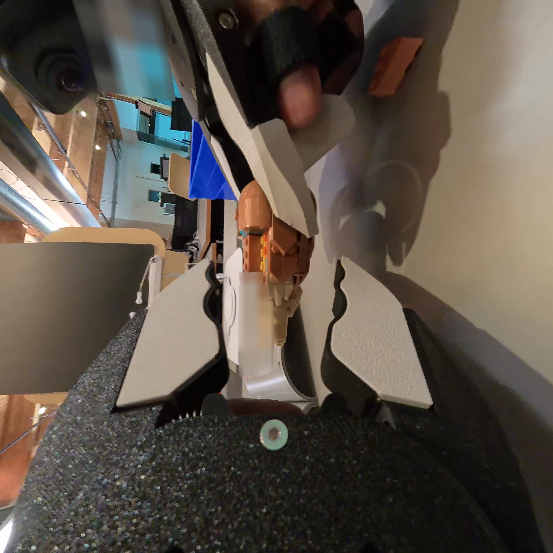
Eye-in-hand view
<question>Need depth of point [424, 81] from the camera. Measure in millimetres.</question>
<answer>129mm.</answer>
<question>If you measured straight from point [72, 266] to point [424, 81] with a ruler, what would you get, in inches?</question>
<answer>Around 23.9in.</answer>
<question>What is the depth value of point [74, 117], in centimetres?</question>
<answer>Approximately 457.3cm.</answer>
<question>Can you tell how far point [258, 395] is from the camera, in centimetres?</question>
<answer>It's roughly 27.8cm from the lens.</answer>
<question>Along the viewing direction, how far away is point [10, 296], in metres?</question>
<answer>The depth is 0.457m.</answer>
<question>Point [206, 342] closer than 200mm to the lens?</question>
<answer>Yes</answer>
